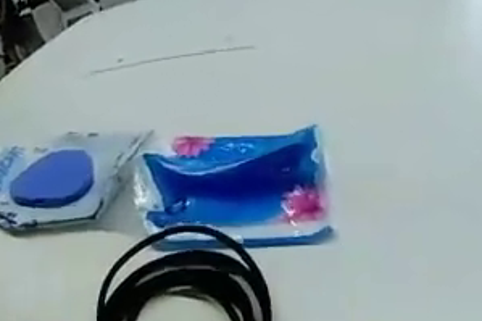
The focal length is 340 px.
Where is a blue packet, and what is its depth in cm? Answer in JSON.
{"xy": [239, 186], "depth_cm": 24.1}
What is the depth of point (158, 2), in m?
0.887
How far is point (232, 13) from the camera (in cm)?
59.8
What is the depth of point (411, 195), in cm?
20.8
